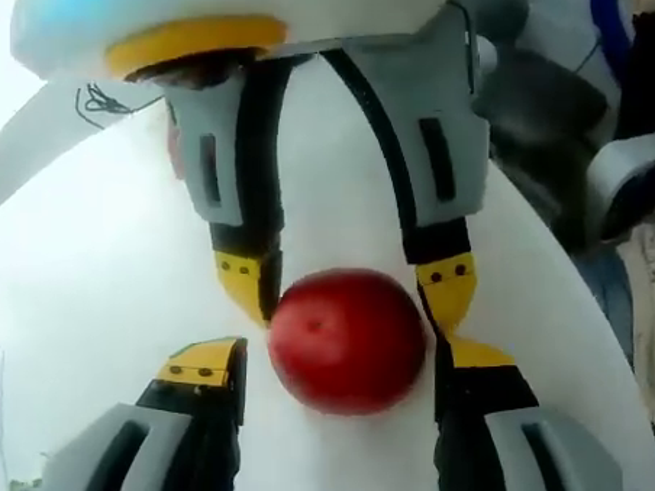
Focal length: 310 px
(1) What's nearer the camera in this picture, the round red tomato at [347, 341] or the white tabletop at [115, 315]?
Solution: the round red tomato
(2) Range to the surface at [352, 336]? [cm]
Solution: 11.0 cm
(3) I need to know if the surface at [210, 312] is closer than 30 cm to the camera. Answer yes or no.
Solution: yes
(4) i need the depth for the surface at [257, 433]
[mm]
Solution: 137 mm
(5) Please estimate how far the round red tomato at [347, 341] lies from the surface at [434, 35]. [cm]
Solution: 10.3 cm
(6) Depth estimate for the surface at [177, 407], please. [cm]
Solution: 6.6 cm
